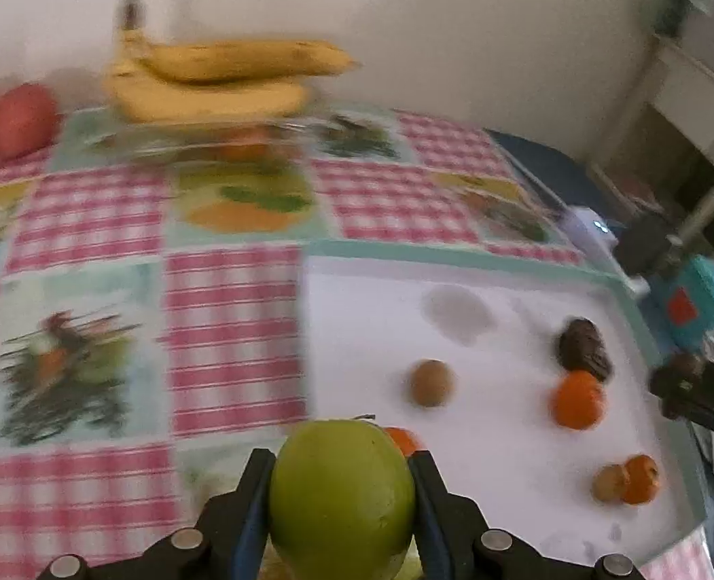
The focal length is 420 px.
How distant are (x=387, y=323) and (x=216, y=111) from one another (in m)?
0.197

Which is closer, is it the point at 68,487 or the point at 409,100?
the point at 68,487

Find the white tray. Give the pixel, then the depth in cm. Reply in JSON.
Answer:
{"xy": [363, 314], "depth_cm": 25.7}

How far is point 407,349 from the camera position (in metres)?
0.250

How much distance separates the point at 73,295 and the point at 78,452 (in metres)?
0.101

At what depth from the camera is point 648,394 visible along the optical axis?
283 mm

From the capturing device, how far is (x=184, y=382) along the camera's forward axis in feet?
0.671

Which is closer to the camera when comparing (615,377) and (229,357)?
(229,357)

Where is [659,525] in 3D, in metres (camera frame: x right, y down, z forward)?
(0.235, 0.165, 0.216)

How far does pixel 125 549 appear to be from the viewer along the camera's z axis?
5.57 inches

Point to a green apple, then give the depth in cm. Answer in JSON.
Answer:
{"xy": [340, 508], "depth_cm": 8.4}

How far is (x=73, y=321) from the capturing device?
0.675ft

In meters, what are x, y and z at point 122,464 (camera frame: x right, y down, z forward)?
(-0.115, 0.082, 0.167)

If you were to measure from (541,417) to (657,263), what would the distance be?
0.234m

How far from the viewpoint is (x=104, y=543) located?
0.140 m

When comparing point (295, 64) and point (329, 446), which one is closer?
point (329, 446)

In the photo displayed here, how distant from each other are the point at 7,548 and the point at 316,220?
0.285 m

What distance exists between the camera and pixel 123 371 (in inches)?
7.79

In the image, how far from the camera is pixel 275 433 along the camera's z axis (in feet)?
0.658

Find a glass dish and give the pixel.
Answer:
[192, 141]
